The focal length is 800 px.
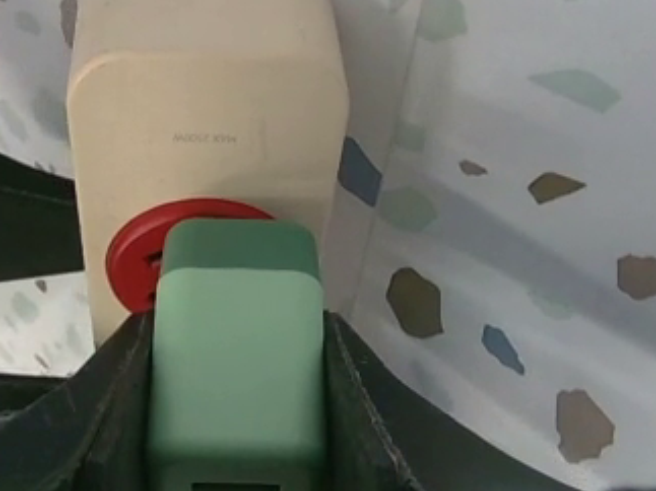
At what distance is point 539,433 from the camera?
17.3cm

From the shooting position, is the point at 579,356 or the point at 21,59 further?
the point at 21,59

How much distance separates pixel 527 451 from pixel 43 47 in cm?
16.3

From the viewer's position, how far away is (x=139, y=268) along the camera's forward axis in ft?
0.477

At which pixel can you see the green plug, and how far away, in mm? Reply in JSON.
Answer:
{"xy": [232, 341], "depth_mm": 120}

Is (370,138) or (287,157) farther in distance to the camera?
(370,138)

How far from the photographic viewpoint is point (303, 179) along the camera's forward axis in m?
0.136

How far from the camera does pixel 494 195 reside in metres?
0.147

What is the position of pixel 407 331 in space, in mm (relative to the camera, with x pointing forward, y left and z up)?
(182, -17, -19)

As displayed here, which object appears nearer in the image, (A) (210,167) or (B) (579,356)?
(A) (210,167)

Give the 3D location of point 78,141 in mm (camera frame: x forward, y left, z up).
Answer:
(126, 41, 17)

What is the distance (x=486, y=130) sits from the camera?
140 mm

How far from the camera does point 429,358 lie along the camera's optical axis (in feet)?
0.598

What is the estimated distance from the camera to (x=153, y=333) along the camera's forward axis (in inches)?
5.10

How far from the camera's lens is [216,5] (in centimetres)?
12.7

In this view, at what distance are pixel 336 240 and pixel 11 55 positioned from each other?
4.77 inches

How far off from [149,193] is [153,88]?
0.073ft

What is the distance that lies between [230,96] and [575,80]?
0.173 feet
